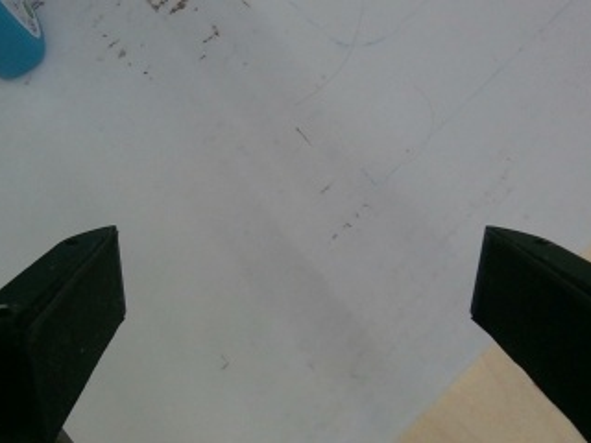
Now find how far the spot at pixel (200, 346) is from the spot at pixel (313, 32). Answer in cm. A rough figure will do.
23 centimeters.

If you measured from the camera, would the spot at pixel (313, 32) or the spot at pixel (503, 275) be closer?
The spot at pixel (503, 275).

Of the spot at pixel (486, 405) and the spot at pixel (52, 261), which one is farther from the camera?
The spot at pixel (486, 405).

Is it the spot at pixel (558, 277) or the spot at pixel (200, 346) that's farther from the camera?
The spot at pixel (200, 346).

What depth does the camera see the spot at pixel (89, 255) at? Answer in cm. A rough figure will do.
8 centimeters.

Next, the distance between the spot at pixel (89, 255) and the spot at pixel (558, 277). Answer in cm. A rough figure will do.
9 centimeters.

